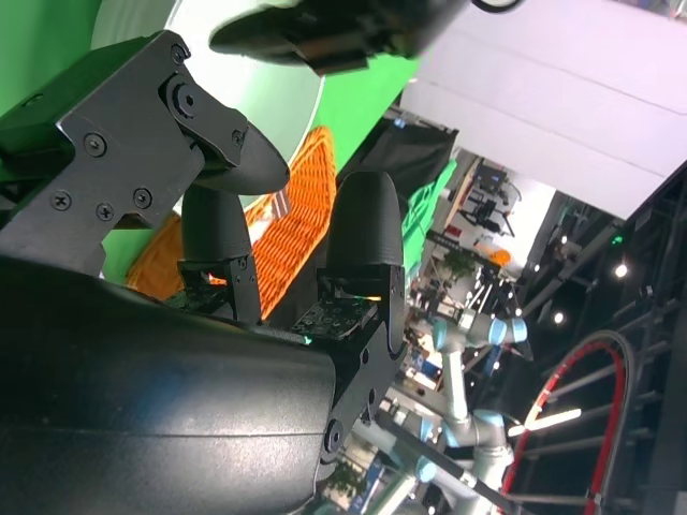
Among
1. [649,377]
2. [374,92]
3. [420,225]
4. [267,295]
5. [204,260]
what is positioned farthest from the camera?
[649,377]

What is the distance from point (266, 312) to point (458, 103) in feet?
8.412

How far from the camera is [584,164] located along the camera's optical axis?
8.496 ft

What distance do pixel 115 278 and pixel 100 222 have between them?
0.380 meters

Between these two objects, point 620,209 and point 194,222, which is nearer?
point 194,222

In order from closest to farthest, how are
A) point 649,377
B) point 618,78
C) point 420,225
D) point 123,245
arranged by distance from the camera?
point 123,245 → point 420,225 → point 618,78 → point 649,377

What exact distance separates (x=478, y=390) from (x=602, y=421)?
1.879 meters

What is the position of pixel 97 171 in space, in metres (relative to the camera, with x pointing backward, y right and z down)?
(-0.061, -0.037, -0.013)

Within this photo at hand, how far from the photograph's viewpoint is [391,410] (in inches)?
60.72

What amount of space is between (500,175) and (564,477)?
3180 mm

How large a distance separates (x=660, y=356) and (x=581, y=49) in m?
3.103

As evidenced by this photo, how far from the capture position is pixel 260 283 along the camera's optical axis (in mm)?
538

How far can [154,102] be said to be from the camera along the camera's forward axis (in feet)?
0.229

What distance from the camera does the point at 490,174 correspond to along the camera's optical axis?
12.048ft

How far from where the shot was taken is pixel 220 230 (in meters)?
0.125

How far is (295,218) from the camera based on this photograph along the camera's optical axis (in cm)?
57.5

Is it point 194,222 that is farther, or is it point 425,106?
point 425,106

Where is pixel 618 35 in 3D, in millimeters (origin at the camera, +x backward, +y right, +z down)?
(-2075, 1358, -1115)

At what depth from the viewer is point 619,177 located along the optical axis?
2.544 metres

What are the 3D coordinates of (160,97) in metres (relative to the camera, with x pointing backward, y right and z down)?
(-0.073, -0.033, -0.028)

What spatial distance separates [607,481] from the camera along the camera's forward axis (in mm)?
3522

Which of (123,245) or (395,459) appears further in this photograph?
(395,459)
